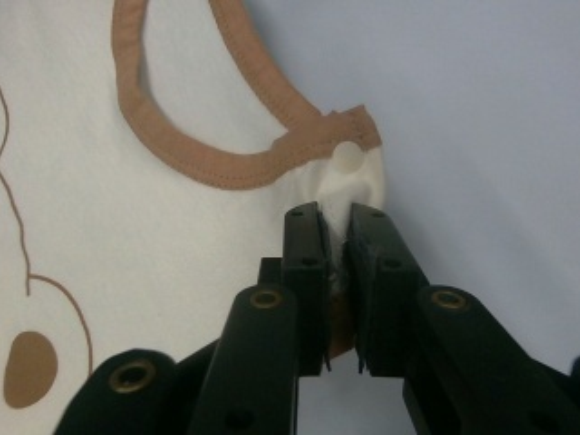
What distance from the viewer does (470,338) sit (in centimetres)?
6.0

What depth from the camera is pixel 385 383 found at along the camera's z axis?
146 mm

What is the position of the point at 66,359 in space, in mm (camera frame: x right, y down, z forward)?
(-76, 48, 134)

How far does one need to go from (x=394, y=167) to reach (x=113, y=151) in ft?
0.400

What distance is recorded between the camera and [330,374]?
0.483 feet

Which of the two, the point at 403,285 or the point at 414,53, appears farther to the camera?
the point at 414,53

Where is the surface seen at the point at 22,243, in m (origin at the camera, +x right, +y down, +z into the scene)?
(-0.107, 0.011, 0.158)

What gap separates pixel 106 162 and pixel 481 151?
16.7cm

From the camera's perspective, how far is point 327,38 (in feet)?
0.667

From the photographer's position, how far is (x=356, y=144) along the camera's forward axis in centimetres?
10.7

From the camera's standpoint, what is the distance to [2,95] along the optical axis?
0.176 m

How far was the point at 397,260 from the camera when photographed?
7.7 centimetres

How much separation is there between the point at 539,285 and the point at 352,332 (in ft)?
0.378

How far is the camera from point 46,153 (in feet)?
0.556

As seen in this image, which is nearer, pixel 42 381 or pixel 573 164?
pixel 42 381

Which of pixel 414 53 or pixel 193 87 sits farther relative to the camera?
pixel 414 53

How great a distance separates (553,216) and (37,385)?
0.695ft

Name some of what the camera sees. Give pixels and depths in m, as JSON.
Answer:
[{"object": "small white snap", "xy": [348, 156], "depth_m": 0.106}]
